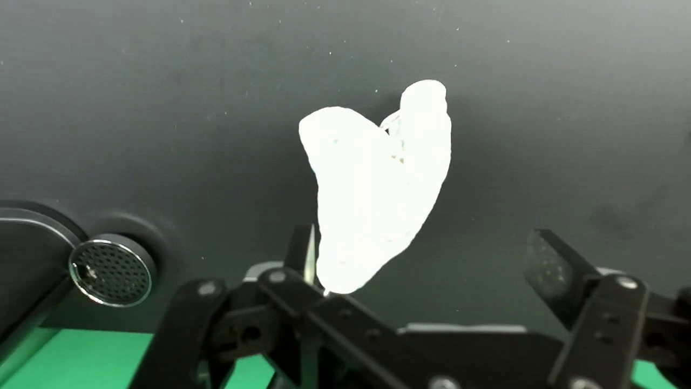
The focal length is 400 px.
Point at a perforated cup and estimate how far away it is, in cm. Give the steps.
Position in the image: (112, 272)
Endpoints: (69, 259), (153, 280)
Apparent span = √((153 - 69)² + (280 - 259)²) = 87 px
True span ≈ 9.3 cm
Depth = focal length · true span / apparent span = 400 · 9.3 / 87 = 42.8 cm
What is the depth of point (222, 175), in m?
0.428
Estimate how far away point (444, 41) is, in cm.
36.8
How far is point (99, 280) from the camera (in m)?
0.450
